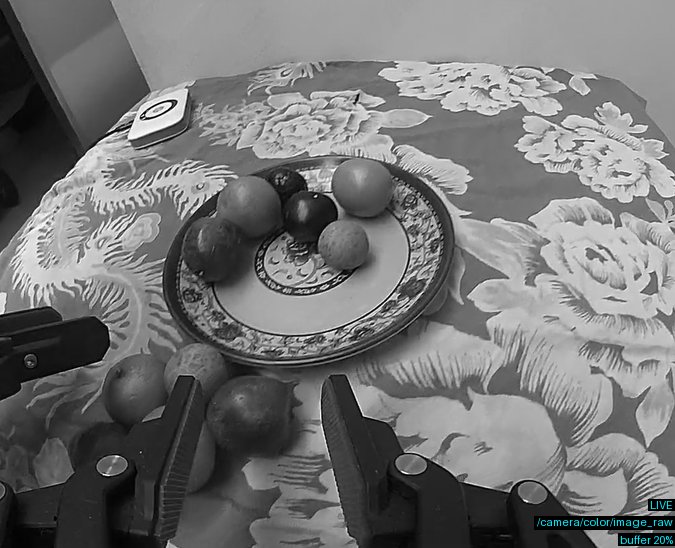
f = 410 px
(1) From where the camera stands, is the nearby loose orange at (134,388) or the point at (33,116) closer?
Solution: the nearby loose orange at (134,388)
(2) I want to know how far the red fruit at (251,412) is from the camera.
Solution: 132 millimeters
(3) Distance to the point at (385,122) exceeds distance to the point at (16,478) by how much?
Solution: 162 millimeters
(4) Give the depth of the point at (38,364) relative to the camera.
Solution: 112 millimeters
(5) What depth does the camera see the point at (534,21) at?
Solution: 315 millimeters
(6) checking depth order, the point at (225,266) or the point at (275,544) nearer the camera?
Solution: the point at (275,544)
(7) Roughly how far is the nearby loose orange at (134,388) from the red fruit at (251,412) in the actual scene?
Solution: 52 millimeters
